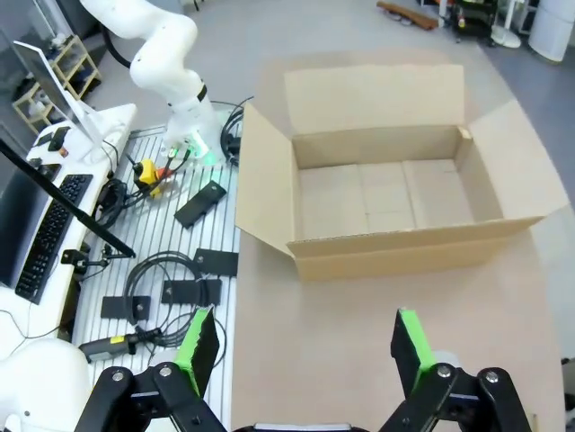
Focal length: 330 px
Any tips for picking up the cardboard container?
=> Grip one wall or flap gently so the cardboard doesn't crush or tear.
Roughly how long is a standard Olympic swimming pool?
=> 50 metres
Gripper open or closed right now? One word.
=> Open
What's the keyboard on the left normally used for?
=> Typing into a computer
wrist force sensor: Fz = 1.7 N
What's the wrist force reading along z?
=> The wrist force sensor reads 1.7 N along z.
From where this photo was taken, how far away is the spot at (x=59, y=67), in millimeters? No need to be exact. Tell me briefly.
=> 2332 mm, roughly.
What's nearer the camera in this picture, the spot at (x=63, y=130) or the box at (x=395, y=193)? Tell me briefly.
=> The box at (x=395, y=193), I think.
